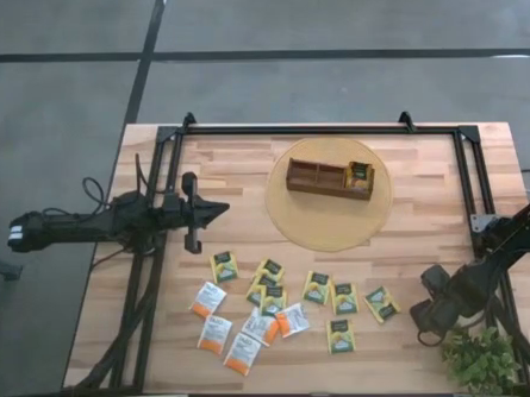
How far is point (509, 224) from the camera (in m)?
0.850
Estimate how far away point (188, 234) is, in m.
0.817
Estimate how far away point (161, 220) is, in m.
0.837
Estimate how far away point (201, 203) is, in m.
0.855
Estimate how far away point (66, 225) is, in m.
0.837
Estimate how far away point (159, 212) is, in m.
0.846
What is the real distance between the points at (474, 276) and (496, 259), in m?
0.051
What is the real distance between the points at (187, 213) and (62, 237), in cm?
30.8
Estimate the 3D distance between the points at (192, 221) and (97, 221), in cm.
21.8
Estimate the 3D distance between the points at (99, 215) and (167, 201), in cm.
19.1
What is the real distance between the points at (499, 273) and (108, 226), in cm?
81.7
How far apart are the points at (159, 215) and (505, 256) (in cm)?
71.3
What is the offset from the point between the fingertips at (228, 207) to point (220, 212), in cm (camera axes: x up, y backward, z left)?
-1.1, 0.3, 1.6
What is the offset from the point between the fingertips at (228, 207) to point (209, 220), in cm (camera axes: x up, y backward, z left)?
-3.1, -0.7, 4.5
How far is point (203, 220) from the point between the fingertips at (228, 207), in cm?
6.6
